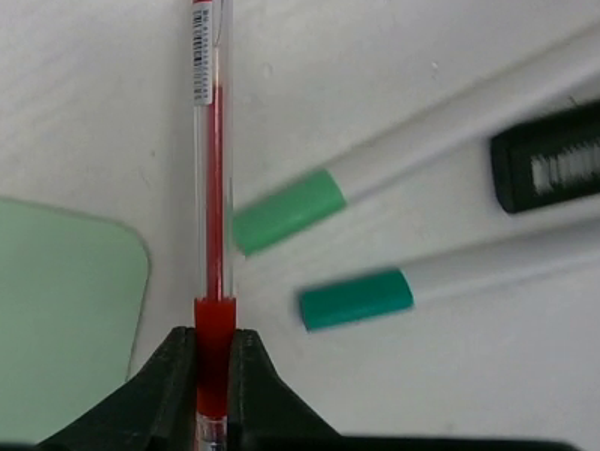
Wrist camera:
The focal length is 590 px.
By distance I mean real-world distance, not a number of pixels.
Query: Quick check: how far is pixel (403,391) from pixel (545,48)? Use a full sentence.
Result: The distance separating pixel (403,391) and pixel (545,48) is roughly 107 mm.
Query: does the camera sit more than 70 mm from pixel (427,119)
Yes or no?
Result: yes
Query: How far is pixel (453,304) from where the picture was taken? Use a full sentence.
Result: Pixel (453,304) has a depth from the camera of 184 mm.
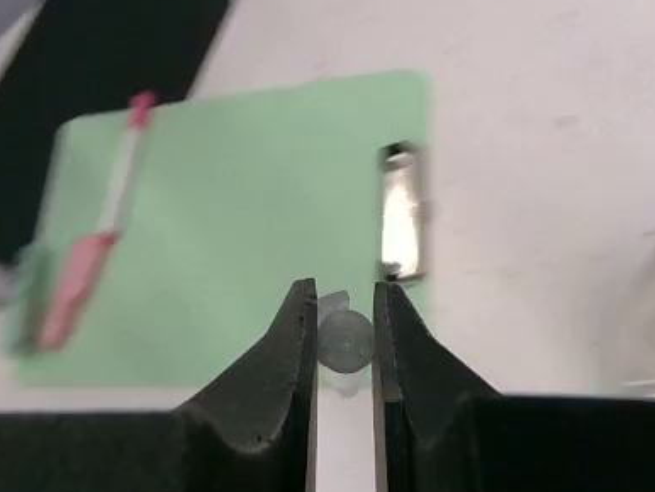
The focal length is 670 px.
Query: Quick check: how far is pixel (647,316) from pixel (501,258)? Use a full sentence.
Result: The distance separating pixel (647,316) and pixel (501,258) is roughly 88 mm.
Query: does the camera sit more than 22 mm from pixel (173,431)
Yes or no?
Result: yes
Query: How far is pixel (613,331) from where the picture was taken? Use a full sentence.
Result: Pixel (613,331) has a depth from the camera of 374 mm.
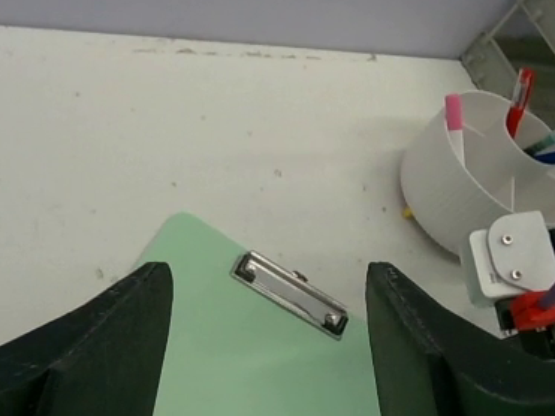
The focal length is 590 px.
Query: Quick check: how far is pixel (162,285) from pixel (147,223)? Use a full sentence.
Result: The distance separating pixel (162,285) and pixel (147,223) is roughly 305 mm.
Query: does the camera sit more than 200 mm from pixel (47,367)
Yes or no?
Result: no
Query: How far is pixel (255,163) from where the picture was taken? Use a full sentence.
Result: Pixel (255,163) has a depth from the camera of 514 mm.
